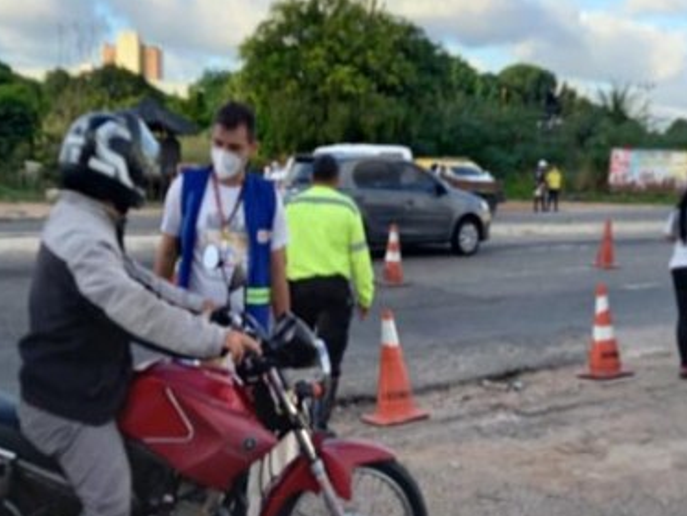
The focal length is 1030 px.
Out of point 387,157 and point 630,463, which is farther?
point 387,157

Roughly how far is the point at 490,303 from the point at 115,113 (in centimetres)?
1002

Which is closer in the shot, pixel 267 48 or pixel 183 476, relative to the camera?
pixel 183 476

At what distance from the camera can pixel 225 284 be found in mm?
4588

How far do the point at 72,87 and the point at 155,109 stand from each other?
73.2 feet

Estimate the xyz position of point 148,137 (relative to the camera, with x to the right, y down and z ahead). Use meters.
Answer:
(-0.66, -0.41, 3.51)

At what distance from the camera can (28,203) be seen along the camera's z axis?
30052 mm

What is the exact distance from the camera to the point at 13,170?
107 feet

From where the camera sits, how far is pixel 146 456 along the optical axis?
137 inches

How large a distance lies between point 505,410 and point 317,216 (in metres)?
2.41

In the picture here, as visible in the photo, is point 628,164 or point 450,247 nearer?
point 450,247

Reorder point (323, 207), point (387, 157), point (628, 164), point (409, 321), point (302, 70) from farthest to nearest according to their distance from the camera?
point (628, 164) → point (302, 70) → point (387, 157) → point (409, 321) → point (323, 207)

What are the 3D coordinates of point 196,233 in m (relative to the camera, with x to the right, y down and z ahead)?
(-0.66, -0.11, 4.63)

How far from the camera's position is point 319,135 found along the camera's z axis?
41850 millimetres

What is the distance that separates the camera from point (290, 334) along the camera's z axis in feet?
12.1

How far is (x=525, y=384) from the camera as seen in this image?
27.7 feet

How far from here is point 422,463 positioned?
6.03m

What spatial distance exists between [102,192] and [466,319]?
8.70 meters

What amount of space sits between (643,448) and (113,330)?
4275mm

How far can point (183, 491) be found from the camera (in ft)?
11.8

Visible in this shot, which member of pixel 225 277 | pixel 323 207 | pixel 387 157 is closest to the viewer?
pixel 225 277

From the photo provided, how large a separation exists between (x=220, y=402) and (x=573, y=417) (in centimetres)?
436

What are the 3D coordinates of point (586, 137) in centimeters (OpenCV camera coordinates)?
(1314, -649, 5586)
